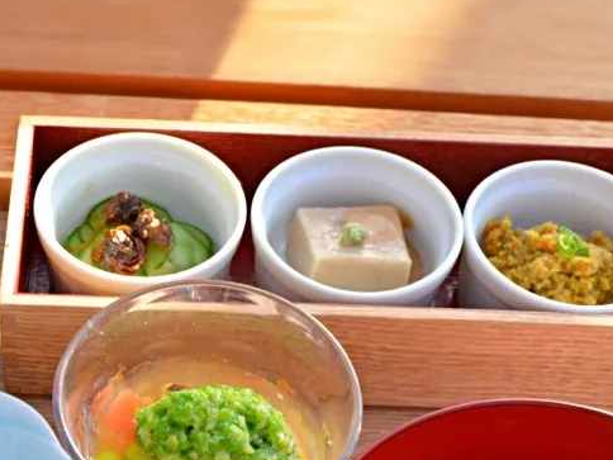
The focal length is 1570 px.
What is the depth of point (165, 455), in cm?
38.6
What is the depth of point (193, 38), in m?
0.56
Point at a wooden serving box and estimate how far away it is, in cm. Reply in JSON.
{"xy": [394, 335], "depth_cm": 43.7}
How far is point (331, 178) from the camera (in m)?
0.48
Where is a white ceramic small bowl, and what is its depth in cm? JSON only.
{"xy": [353, 189], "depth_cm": 48.1}
